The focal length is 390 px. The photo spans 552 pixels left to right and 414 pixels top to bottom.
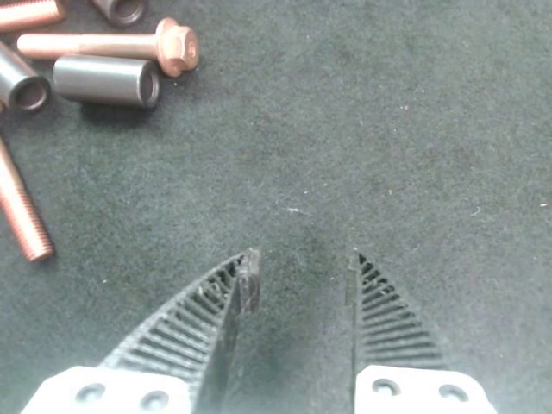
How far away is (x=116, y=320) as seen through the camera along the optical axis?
14.6 cm

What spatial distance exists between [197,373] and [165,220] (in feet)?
0.256

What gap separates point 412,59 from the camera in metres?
0.151

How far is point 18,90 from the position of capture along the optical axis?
0.158 m

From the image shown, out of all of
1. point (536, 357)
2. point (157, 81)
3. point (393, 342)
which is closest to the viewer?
point (393, 342)

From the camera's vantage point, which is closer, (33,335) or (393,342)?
(393,342)

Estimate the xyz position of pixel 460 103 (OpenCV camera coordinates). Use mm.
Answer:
(70, -36, 146)

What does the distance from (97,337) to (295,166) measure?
0.097m

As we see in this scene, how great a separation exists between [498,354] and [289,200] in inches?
3.46

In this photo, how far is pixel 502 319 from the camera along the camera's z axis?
0.438 ft

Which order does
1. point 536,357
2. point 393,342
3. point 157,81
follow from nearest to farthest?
point 393,342 → point 536,357 → point 157,81

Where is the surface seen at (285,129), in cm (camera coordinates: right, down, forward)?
(0.6, -2.8, 15.1)

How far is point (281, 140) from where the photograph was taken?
151 millimetres

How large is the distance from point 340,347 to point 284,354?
0.065ft

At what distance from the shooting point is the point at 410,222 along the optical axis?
14.1 cm

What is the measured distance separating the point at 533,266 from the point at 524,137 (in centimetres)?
4.6

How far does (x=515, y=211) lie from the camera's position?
0.455 feet

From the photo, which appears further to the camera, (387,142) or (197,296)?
(387,142)

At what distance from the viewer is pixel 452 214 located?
0.140 m

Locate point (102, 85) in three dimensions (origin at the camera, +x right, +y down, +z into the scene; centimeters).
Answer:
(-6.5, -4.5, 15.2)

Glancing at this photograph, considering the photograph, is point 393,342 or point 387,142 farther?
point 387,142

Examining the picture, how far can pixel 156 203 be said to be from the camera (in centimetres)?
15.1

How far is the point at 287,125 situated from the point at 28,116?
4.21 inches
